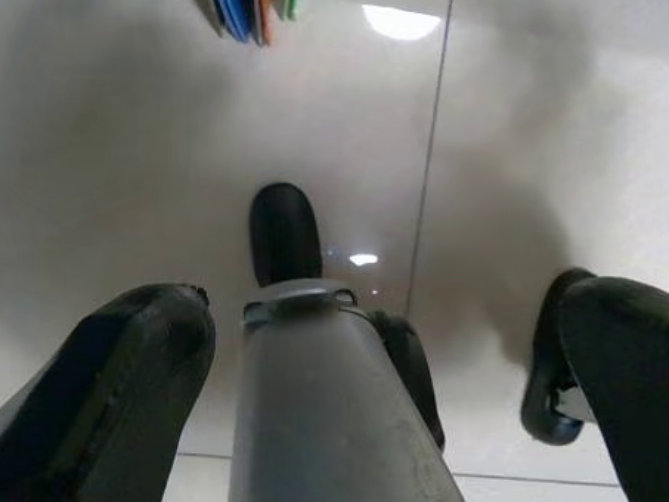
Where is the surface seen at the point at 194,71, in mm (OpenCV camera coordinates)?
(-141, -180, 600)

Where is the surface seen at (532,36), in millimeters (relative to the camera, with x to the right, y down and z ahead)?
(211, -229, 628)

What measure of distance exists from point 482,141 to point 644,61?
0.202 metres

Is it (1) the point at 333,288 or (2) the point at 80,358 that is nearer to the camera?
(2) the point at 80,358

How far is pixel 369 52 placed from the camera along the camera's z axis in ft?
2.018

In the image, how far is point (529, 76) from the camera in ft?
2.078

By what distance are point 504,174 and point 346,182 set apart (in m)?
0.173

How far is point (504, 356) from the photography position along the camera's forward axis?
0.669m

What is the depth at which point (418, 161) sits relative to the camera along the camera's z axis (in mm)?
635

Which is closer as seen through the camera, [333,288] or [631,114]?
[333,288]

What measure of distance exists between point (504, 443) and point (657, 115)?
0.407 m

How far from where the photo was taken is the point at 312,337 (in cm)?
24.1

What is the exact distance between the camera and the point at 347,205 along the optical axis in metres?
0.635

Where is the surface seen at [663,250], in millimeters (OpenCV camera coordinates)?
(376, -1, 673)

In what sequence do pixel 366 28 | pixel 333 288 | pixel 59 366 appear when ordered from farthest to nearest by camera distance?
pixel 366 28 > pixel 333 288 > pixel 59 366

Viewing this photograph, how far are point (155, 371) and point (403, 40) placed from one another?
0.595m

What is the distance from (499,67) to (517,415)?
388mm

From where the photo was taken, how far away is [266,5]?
1.653 ft

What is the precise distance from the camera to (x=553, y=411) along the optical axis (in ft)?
2.025

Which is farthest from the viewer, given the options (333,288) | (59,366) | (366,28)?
(366,28)

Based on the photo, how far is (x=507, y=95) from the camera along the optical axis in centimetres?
63.4

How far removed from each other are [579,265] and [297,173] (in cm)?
33.1

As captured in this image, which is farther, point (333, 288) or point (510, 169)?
point (510, 169)
